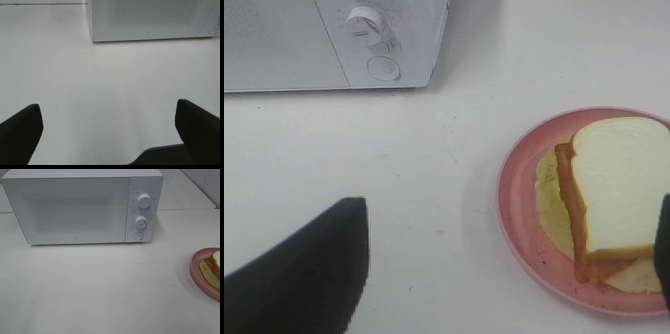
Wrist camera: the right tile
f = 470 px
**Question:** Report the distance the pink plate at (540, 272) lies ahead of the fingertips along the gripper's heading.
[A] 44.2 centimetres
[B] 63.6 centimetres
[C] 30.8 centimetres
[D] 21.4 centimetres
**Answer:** [D]

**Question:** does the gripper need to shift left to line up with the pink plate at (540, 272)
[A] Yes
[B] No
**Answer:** [B]

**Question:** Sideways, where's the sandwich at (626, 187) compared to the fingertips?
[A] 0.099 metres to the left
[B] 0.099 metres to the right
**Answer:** [B]

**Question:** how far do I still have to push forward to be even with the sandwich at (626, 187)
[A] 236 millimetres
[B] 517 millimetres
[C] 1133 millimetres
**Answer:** [A]

